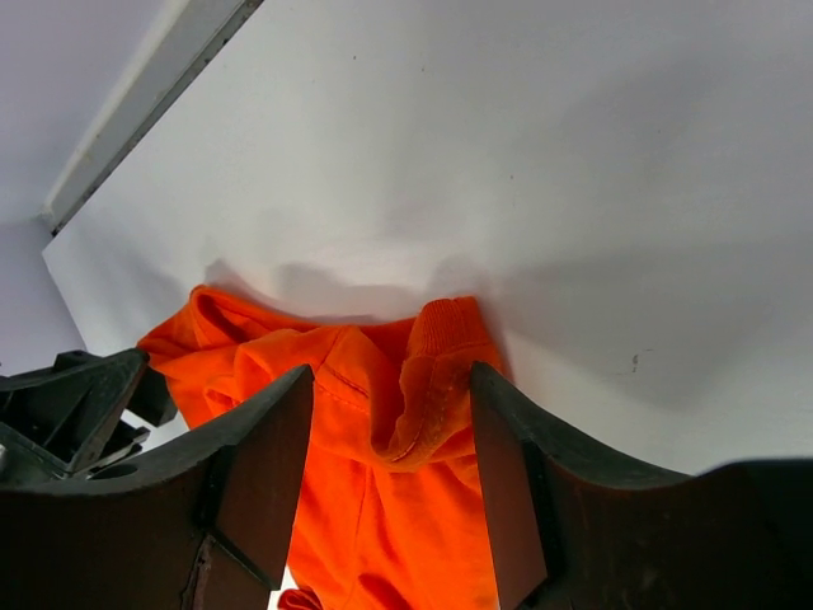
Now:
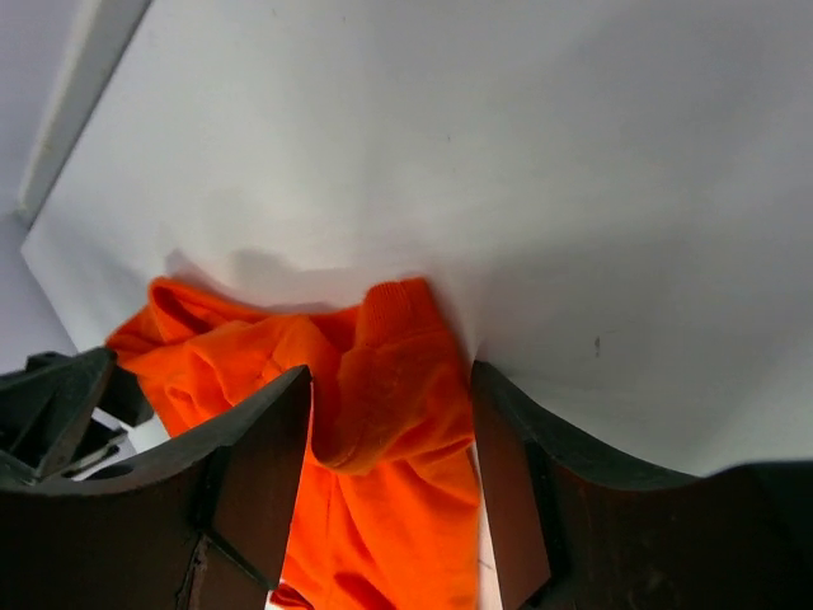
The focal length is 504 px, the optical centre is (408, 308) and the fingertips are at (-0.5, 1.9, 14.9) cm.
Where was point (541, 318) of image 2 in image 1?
[585, 335]
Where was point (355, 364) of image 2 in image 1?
[415, 369]
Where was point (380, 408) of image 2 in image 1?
[437, 410]
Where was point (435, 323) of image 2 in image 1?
[483, 337]
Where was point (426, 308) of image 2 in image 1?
[476, 323]
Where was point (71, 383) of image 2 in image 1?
[105, 382]
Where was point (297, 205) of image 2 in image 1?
[349, 225]
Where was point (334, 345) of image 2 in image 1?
[385, 353]
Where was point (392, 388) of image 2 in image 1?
[448, 392]
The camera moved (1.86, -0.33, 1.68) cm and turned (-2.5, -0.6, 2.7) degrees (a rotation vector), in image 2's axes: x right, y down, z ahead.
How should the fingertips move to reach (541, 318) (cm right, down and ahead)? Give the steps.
Same point in image 1: (585, 335)
Lens distortion: small
Without the rotation = (585, 335) rotated by (2.5, 0.6, -2.7) degrees = (591, 305)
Parallax in x = 591 - 541 = 50 px
Pixels from centre = 591 - 408 = 183 px
Depth = (focal length * move right - pixels from centre * move ahead) / parallax = (504 * 1.86 - 183 * 1.68) / 50 = (937.44 - 307.44) / 50 = 630 / 50 = 12.6 cm
Right of the camera = (x - centre x) * depth / focal length = (541 - 408) * 12.6 / 504 = 3.3 cm
Down from the camera = (y - centre y) * depth / focal length = (318 - 308) * 12.6 / 504 = 0.2 cm
From the fingertips = (right, down, depth) - fingertips = (3.3, 0.2, 12.6) - (-0.5, 1.9, 14.9) = (3.8, -1.7, -2.3) cm
Between the fingers? no
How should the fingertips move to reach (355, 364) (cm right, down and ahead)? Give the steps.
Same point in image 1: (415, 369)
Lens distortion: small
Without the rotation = (415, 369) rotated by (2.5, 0.6, -2.7) degrees = (423, 346)
Parallax in x = 423 - 355 = 68 px
Pixels from centre = 423 - 408 = 15 px
Depth = (focal length * move right - pixels from centre * move ahead) / parallax = (504 * 1.86 - 15 * 1.68) / 68 = (937.44 - 25.2) / 68 = 912.24 / 68 = 13.4 cm
Right of the camera = (x - centre x) * depth / focal length = (355 - 408) * 13.4 / 504 = -1.4 cm
Down from the camera = (y - centre y) * depth / focal length = (364 - 308) * 13.4 / 504 = 1.5 cm
From the fingertips = (right, down, depth) - fingertips = (-1.4, 1.5, 13.4) - (-0.5, 1.9, 14.9) = (-0.9, -0.4, -1.5) cm
Between the fingers? maybe
